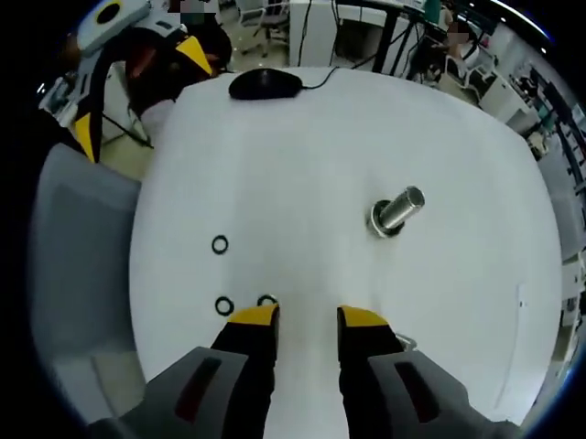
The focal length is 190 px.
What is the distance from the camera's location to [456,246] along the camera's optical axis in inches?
6.78

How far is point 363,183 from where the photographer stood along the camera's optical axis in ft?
0.64

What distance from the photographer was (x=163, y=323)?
0.14 m

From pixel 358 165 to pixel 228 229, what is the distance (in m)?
0.15

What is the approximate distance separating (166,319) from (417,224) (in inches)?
11.08

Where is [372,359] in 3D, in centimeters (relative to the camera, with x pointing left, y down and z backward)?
(-2.6, 5.0, -5.4)

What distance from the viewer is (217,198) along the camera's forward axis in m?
0.19

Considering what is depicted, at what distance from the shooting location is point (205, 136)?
0.21 meters

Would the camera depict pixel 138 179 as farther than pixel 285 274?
Yes

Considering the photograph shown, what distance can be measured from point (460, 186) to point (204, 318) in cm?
34.5

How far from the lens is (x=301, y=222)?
179 millimetres

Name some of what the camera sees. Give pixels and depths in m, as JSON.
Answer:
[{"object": "large bolt", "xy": [397, 211], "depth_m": 0.134}, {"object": "black mouse", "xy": [266, 83], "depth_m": 0.218}]

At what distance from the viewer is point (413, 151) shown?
21.2cm

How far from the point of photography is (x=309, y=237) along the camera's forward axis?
0.574 ft

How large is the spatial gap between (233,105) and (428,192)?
286 millimetres

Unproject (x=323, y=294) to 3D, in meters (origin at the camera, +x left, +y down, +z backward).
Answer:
(-0.021, 0.061, -0.159)

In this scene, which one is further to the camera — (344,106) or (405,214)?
(344,106)
